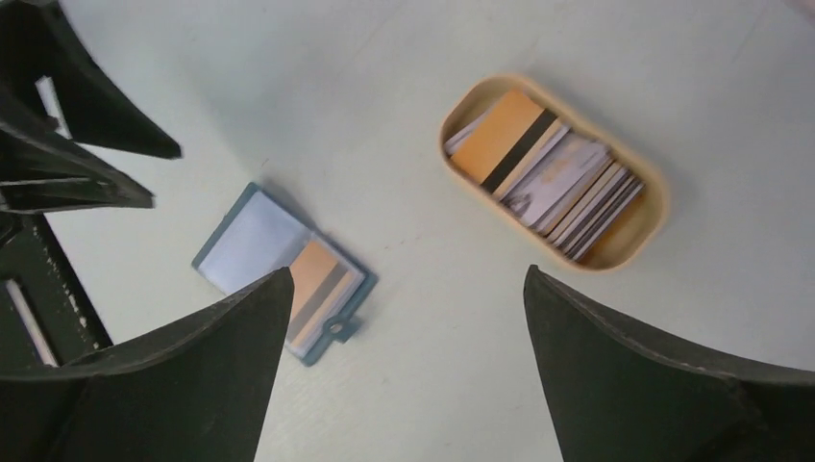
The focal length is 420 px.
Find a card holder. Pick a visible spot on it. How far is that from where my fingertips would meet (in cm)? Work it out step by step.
Where the fingertips would meet: pixel (406, 278), depth ≈ 14.9 cm
Card holder: pixel (637, 223), depth ≈ 34.3 cm
Forward = object depth - fingertip depth = 34.3 - 14.9 = 19.4 cm
Right of the fingertips ≈ 19.0 cm
Down from the fingertips ≈ -2.3 cm
Total distance = √(forward² + right² + down²) = √(19.4² + 19.0² + (-2.3)²) = 27.3 cm
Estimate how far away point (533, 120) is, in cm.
34.8
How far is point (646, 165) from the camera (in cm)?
32.3
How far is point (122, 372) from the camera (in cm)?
6.3
